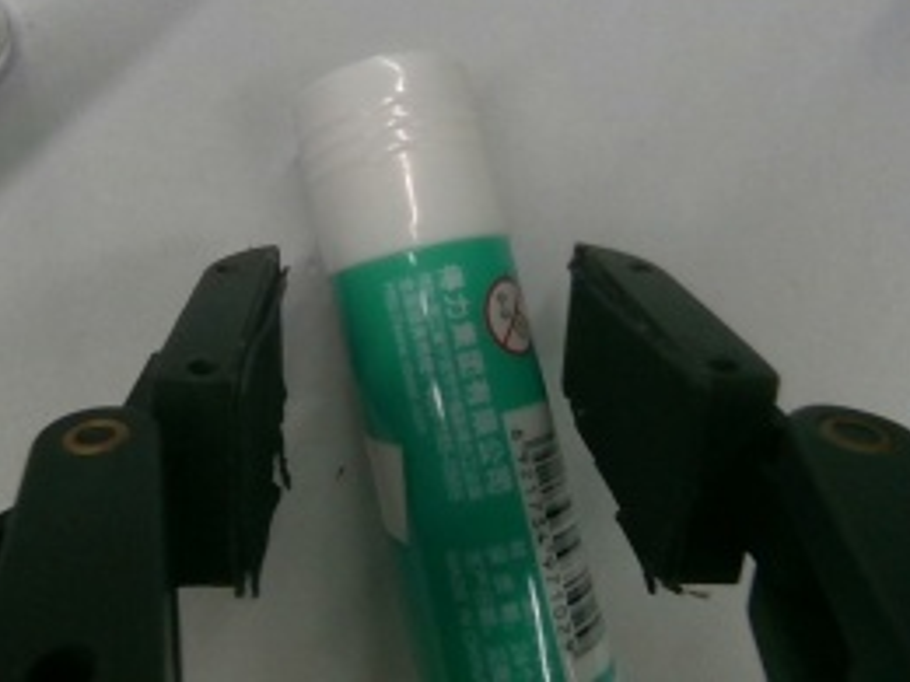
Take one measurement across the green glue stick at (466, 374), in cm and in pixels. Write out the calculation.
True size ≈ 2.2 cm
Edges: (363, 401), (533, 358)
Size in pixels = sqrt((533 - 363)^2 + (401 - 358)^2) = 175 px
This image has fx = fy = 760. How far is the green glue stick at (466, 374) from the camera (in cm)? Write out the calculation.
Distance = focal length * true size / size in pixels = 760 * 2.2 / 175 = 9.6 cm
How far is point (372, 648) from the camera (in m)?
0.110
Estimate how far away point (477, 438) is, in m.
0.091
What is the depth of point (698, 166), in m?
0.123
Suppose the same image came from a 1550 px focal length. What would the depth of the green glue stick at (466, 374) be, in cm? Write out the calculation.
Distance = focal length * true size / size in pixels = 1550 * 2.2 / 175 = 19.5 cm
